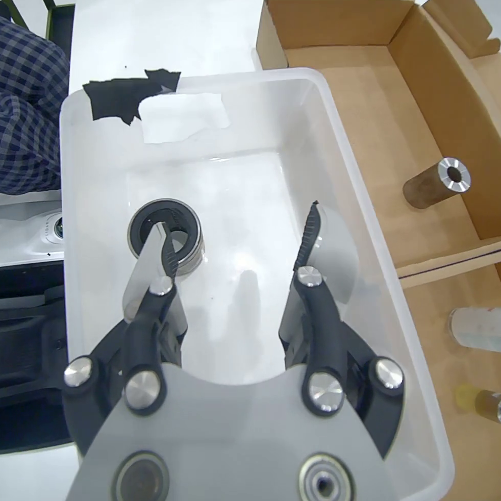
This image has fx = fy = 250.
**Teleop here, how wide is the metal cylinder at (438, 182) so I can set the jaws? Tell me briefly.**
The width of the metal cylinder at (438, 182) is 36 mm.

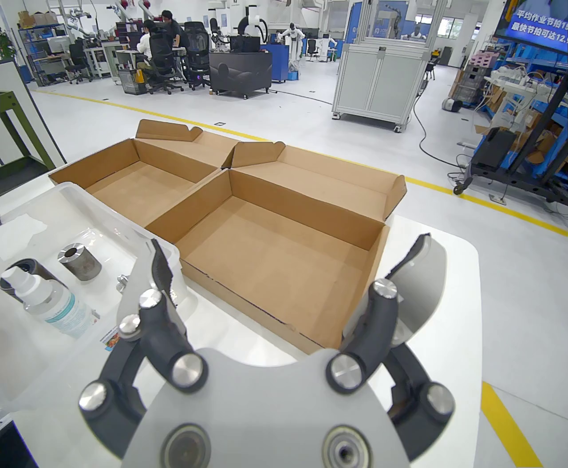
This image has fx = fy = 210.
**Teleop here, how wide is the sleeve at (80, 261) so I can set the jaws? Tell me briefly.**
The width of the sleeve at (80, 261) is 38 mm.

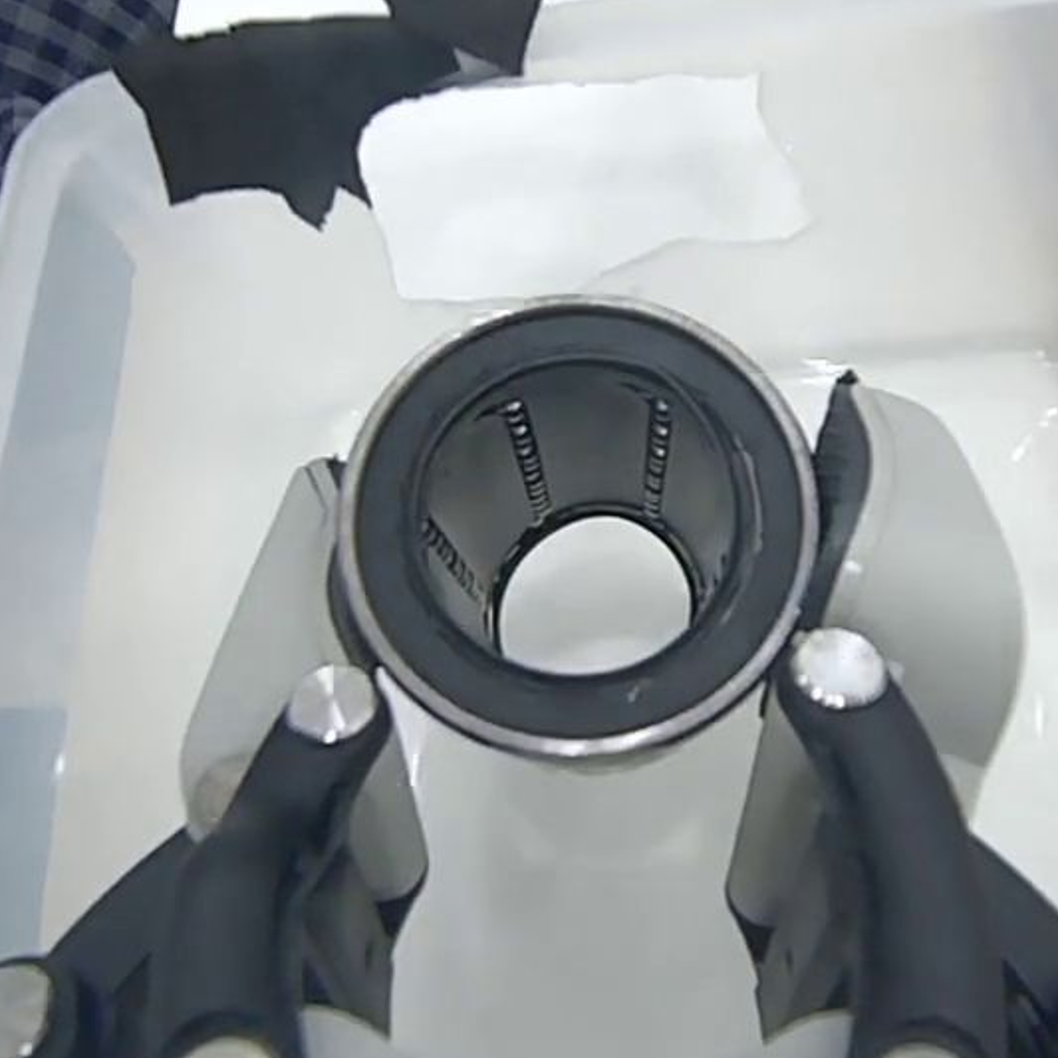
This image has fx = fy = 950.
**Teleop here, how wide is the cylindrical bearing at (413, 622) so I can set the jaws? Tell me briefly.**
The width of the cylindrical bearing at (413, 622) is 51 mm.

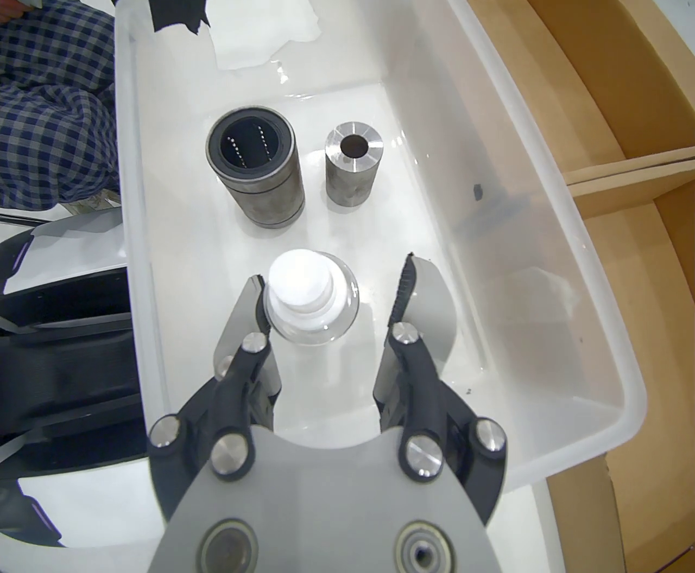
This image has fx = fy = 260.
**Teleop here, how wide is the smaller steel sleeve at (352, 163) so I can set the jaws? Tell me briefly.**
The width of the smaller steel sleeve at (352, 163) is 36 mm.

